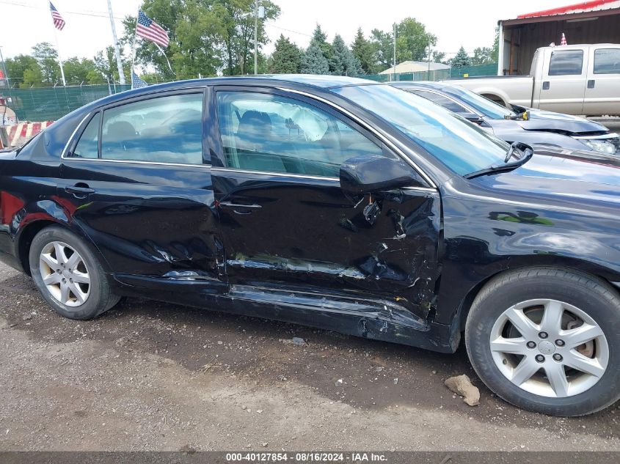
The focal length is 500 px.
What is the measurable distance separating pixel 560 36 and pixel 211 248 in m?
18.5

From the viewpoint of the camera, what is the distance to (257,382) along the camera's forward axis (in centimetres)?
288

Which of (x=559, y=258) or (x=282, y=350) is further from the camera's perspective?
(x=282, y=350)

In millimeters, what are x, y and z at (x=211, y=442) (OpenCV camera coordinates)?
(-479, 1025, 2414)

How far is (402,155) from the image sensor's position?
2580 mm

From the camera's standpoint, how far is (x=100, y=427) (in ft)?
8.38

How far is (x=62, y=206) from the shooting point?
349 centimetres

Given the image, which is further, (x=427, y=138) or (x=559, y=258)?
(x=427, y=138)

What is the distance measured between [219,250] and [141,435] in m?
1.13

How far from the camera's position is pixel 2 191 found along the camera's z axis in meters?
3.77

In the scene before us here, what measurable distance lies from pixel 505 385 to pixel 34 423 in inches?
96.7

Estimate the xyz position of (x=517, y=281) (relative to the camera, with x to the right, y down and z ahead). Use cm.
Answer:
(97, 23, 232)

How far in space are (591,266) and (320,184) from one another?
53.3 inches

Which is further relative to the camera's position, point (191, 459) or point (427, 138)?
point (427, 138)

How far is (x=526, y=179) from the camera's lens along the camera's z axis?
2604 mm

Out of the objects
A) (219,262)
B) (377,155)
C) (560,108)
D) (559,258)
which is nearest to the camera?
(559,258)

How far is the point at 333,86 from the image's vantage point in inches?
116

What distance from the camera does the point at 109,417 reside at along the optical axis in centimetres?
263

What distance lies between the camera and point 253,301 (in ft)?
10.0

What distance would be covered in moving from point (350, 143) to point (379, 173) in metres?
0.37

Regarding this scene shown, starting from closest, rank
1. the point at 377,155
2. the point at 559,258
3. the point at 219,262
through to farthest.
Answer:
the point at 559,258
the point at 377,155
the point at 219,262

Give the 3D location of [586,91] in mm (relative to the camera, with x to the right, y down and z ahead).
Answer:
(6629, -3376, 11883)

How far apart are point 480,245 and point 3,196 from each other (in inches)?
137
